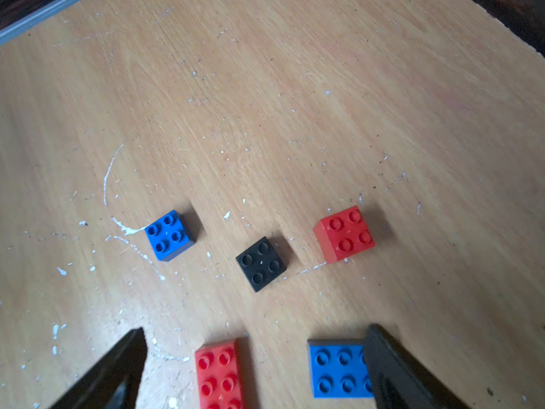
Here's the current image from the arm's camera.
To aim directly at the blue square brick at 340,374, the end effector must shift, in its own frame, down.
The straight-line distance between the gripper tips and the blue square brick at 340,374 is 0.13 meters.
